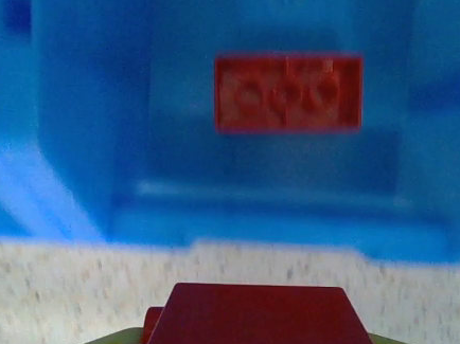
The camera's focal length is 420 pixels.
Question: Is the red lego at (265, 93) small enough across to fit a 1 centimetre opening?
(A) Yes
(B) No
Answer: B

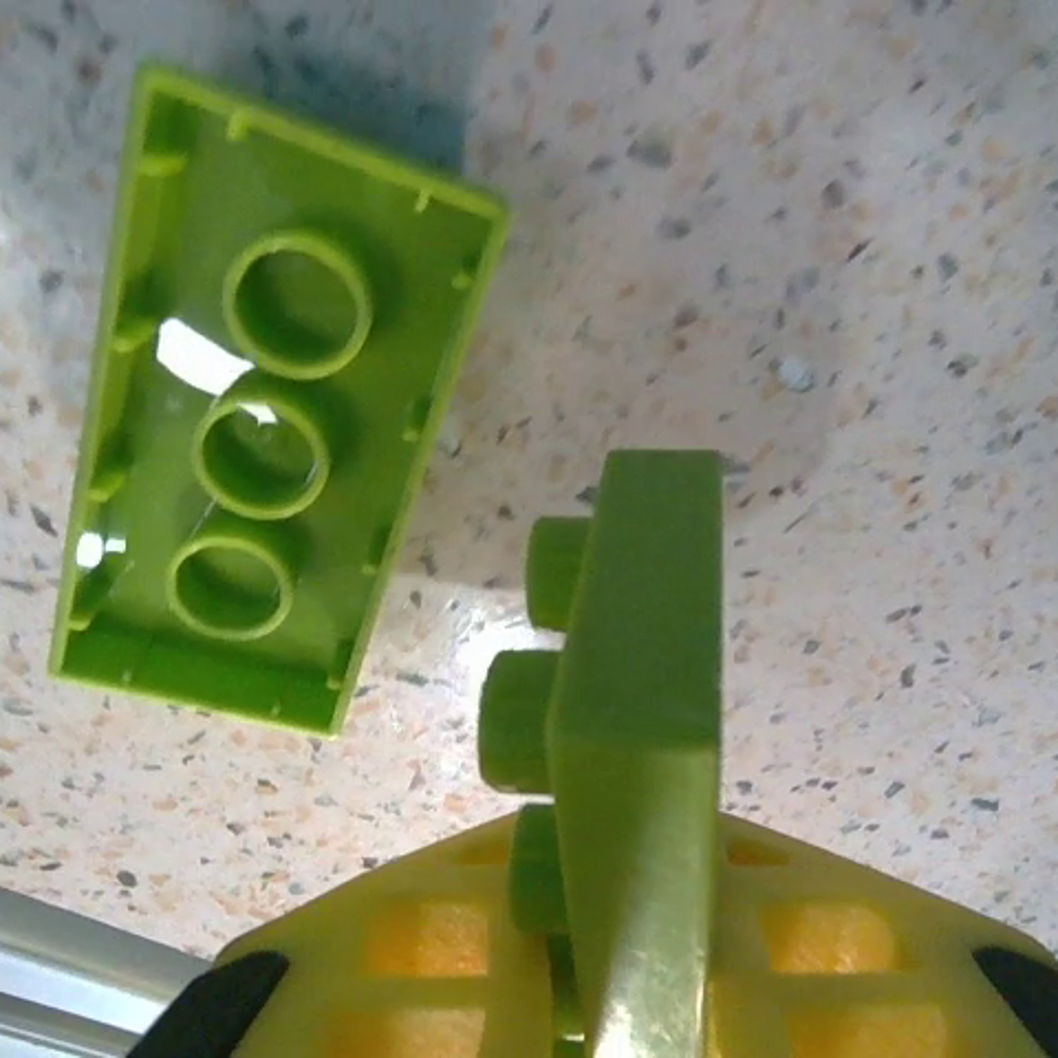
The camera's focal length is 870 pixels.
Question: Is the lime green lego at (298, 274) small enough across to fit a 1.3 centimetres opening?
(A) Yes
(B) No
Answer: B

